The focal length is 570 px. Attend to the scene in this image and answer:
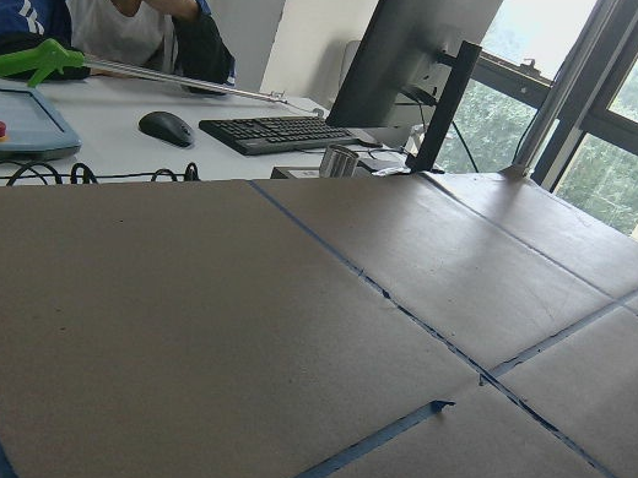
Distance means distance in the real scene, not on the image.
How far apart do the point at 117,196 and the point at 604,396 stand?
1.804 ft

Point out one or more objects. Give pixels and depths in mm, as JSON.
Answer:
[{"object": "keyboard", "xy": [275, 134], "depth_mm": 1262}, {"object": "person", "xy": [111, 11], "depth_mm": 1304}]

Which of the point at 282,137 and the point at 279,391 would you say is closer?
the point at 279,391

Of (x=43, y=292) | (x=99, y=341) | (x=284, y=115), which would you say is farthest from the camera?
(x=284, y=115)

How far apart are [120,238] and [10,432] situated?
0.801 feet

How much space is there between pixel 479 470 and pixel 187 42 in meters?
1.200

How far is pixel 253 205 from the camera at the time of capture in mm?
706

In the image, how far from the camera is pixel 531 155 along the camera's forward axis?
1281 mm

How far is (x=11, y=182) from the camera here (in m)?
0.708

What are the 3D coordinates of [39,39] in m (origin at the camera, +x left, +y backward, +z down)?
(0.518, -1.071, -0.370)

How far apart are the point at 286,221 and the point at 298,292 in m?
0.157

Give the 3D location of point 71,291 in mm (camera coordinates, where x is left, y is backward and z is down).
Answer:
(196, -450, 41)

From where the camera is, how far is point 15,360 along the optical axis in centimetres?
37.0

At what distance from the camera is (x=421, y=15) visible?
1029mm

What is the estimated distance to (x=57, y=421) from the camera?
1.116ft

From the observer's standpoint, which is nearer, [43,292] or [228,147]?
[43,292]

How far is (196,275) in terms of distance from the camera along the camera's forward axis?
52.8 cm

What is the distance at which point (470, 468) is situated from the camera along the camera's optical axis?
42.1 cm
